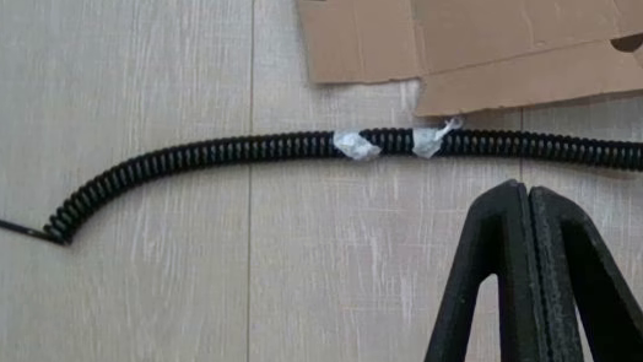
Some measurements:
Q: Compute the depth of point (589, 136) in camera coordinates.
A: Approx. 58.7 centimeters
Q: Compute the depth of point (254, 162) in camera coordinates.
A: Approx. 62.5 centimeters
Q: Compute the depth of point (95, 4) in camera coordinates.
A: Approx. 65.6 centimeters
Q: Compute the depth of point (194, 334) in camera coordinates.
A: Approx. 62.6 centimeters
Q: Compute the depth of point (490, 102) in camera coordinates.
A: Approx. 57.0 centimeters
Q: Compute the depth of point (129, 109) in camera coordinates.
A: Approx. 64.7 centimeters
